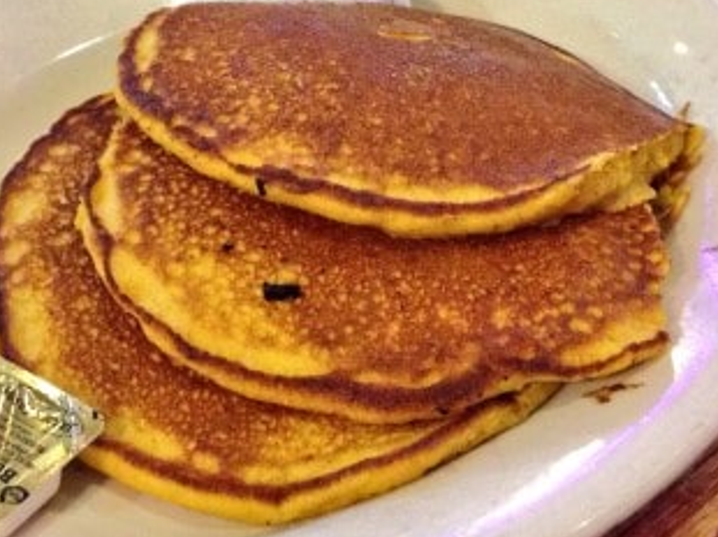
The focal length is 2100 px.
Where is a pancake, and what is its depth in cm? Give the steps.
Pixel: (394, 114)
Opposite edges: (121, 72), (686, 160)
Apparent span = √((686 - 121)² + (160 - 72)²) = 572 px
Real span ≈ 15.2 cm
Distance from the camera = focal length · real span / apparent span = 2100 · 15.2 / 572 = 55.8 cm
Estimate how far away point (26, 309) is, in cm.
54.4
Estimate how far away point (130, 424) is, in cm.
51.8
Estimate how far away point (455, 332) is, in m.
0.52
